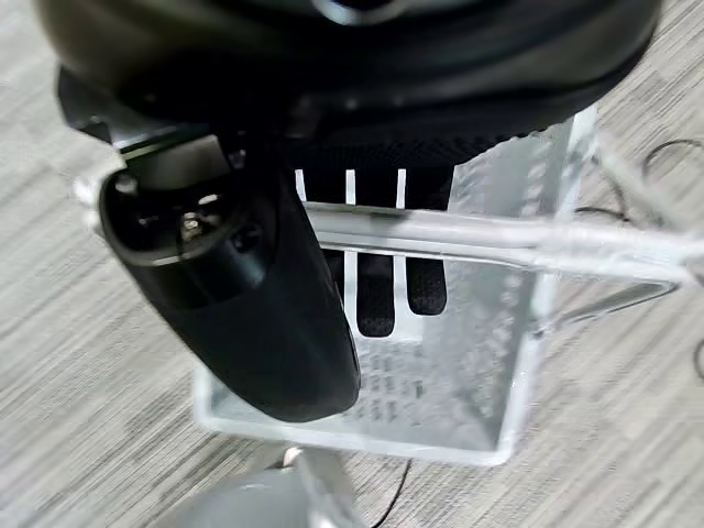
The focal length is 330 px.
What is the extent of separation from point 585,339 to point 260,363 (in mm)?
732

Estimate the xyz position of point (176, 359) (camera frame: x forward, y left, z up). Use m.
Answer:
(0.598, 0.317, -0.153)

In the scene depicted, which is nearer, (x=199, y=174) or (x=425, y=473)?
(x=199, y=174)

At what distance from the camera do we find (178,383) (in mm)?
591

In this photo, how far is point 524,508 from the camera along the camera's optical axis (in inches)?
22.71

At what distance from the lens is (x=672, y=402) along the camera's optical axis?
24.42 inches

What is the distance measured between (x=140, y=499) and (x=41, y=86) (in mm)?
836

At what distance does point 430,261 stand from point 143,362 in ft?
2.103

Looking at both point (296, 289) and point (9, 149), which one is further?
point (9, 149)

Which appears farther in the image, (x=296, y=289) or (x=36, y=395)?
(x=36, y=395)

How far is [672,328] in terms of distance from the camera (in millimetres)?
640

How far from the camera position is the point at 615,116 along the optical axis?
67.3cm

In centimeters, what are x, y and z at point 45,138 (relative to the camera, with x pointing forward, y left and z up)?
(65.9, 61.6, 27.4)

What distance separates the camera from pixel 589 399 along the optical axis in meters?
0.613

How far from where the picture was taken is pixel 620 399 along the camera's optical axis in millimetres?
617

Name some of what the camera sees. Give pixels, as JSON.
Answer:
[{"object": "clear handle bar", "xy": [495, 243]}]

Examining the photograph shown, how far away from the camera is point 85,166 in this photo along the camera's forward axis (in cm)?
65.1

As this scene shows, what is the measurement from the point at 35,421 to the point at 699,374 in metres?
1.230
